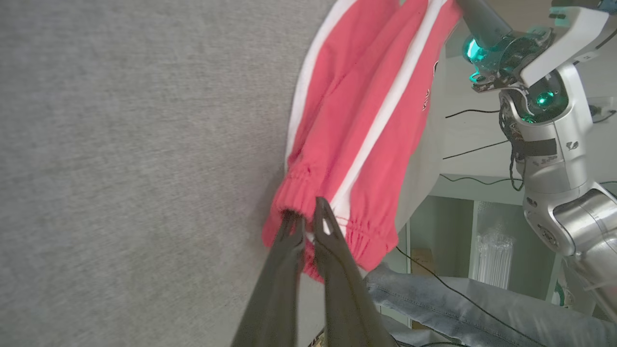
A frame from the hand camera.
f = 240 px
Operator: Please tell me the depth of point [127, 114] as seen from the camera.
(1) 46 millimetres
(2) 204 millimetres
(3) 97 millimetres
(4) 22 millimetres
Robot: 3
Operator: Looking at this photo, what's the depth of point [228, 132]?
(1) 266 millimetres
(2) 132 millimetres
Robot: 2
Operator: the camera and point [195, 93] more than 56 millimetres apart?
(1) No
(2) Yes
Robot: 2
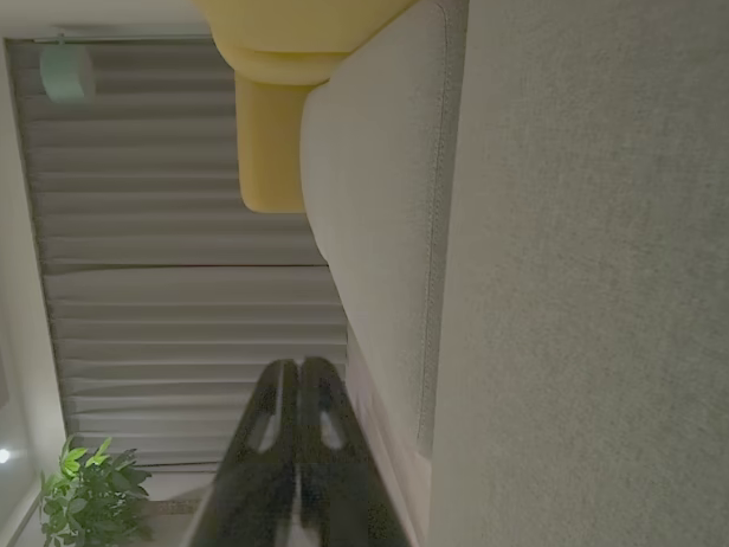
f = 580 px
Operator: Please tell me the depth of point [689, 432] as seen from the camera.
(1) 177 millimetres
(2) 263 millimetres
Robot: 1
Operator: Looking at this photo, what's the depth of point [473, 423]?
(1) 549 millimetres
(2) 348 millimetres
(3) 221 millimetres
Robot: 2
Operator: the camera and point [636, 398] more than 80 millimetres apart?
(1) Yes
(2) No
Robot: 1
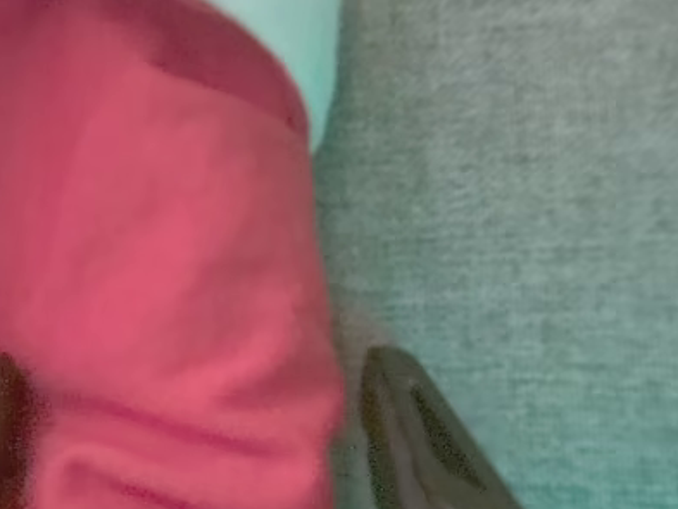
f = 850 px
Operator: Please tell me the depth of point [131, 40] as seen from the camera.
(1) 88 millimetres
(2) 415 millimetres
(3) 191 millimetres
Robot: 1
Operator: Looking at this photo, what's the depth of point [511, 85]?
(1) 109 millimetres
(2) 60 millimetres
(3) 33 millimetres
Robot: 1
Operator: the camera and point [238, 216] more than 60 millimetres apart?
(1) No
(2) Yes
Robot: 2
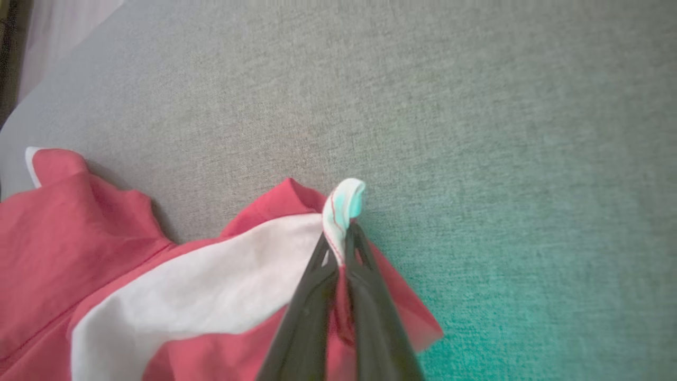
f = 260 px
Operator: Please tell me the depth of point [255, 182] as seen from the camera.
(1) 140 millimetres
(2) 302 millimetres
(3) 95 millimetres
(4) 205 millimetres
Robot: 1
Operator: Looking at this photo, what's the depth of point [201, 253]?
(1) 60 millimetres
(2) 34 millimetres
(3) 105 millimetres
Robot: 3
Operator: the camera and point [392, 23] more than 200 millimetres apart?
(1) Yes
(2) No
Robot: 2
